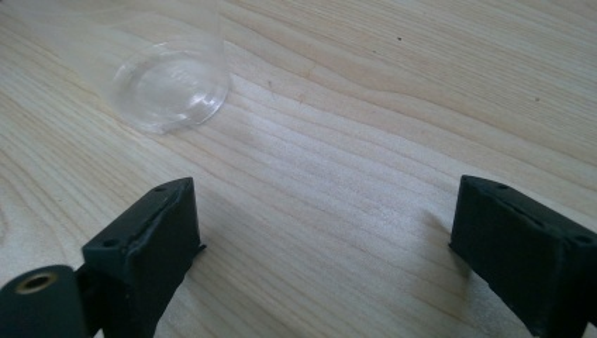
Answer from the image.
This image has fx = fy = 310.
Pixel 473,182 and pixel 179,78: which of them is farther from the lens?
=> pixel 179,78
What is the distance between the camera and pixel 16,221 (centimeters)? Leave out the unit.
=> 10.4
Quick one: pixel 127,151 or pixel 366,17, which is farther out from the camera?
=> pixel 366,17
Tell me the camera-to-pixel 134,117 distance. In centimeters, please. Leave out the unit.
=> 12.3
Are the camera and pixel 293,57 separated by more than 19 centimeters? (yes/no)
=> no
